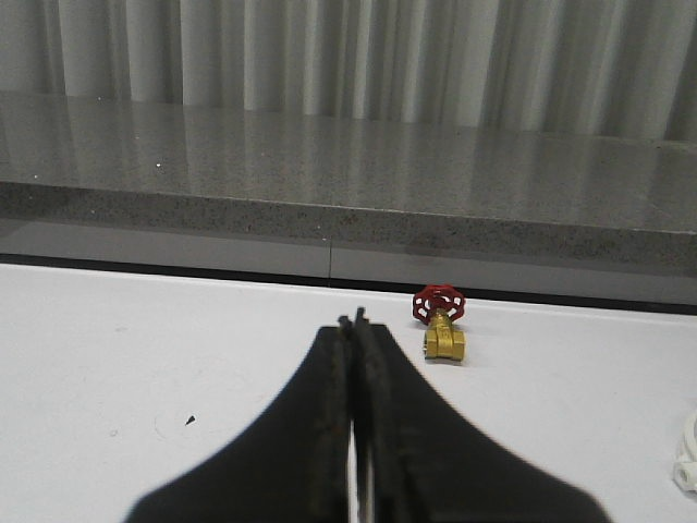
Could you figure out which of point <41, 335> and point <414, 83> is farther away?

Point <414, 83>.

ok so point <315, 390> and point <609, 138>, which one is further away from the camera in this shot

Point <609, 138>.

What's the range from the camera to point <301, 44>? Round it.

Approximately 43 inches.

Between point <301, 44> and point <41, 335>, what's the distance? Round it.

Approximately 31 inches.

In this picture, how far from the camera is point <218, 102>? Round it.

Approximately 47 inches.

